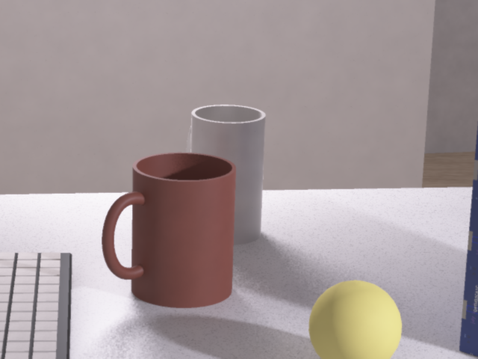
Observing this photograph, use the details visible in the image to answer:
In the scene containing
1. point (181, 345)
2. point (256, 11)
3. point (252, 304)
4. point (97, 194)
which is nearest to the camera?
point (181, 345)

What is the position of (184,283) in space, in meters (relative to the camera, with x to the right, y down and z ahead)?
(-0.043, 0.082, 1.176)

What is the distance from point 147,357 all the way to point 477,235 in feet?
0.843

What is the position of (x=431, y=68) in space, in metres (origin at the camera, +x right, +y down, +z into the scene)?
(0.518, -0.299, 4.007)

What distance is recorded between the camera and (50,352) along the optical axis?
1.048m

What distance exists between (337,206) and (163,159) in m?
0.280

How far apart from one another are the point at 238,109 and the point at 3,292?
1.022 feet

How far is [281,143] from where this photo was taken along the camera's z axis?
2720 mm

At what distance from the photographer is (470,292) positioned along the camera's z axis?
43.29 inches

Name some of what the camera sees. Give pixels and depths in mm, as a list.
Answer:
- ball (355, 322): 1036 mm

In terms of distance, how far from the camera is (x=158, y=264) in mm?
1175

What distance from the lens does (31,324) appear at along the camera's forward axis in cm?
110.3

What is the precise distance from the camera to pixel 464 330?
43.69 inches

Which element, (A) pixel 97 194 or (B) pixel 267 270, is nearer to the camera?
(B) pixel 267 270

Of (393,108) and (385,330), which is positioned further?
(393,108)

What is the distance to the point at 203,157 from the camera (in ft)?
4.022

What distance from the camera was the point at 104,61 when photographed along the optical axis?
8.606 feet

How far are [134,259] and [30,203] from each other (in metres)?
0.263
